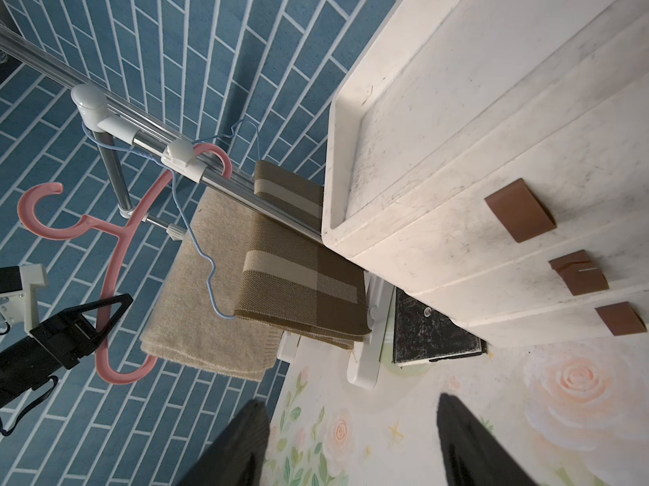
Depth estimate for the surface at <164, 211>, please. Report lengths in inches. Maybe 29.0 in.
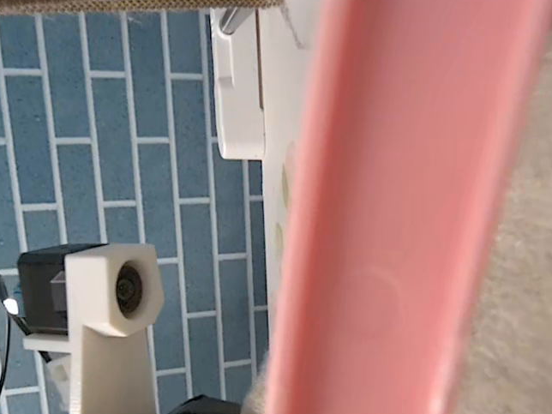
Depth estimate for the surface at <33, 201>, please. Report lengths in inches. Maybe 24.8 in.
